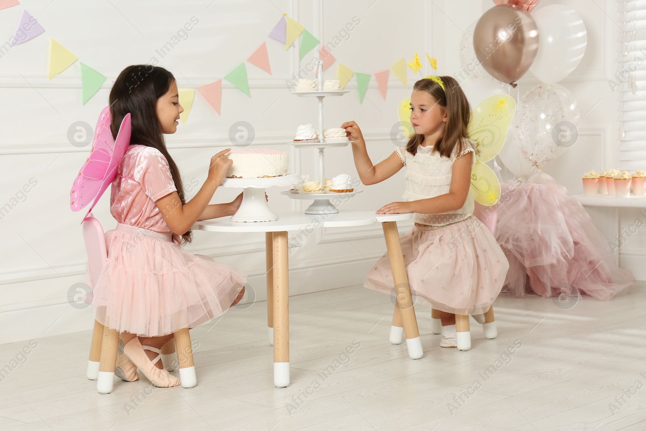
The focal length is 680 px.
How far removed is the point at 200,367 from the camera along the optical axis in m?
2.56

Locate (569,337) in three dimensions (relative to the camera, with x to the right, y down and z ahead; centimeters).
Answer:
(105, 51, 287)

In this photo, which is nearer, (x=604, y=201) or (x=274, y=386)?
(x=274, y=386)

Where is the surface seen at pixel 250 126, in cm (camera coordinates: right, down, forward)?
(-41, -51, 384)

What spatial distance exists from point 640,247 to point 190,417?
3.33 meters

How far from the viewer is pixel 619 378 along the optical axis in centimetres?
230

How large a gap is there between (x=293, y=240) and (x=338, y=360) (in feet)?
4.97

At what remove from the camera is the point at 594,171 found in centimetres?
425

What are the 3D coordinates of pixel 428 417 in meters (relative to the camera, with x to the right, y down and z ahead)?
(0.31, 0.59, 1.97)

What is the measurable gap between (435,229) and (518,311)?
36.2 inches

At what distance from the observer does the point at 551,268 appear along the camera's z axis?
12.2 feet

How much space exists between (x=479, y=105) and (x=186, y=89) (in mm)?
1594

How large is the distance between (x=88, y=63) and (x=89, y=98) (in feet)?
0.55

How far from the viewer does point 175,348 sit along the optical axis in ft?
8.32

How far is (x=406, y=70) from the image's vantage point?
15.0ft

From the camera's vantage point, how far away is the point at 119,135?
219 cm

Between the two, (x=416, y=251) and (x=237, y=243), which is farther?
(x=237, y=243)

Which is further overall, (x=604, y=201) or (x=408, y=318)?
(x=604, y=201)

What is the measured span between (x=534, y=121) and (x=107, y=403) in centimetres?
283

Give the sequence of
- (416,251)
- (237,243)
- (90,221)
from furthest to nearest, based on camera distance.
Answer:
1. (237,243)
2. (416,251)
3. (90,221)

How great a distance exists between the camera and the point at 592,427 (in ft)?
6.14

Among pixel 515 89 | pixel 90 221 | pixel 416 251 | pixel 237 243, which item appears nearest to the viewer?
pixel 90 221

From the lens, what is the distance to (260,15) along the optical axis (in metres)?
3.85
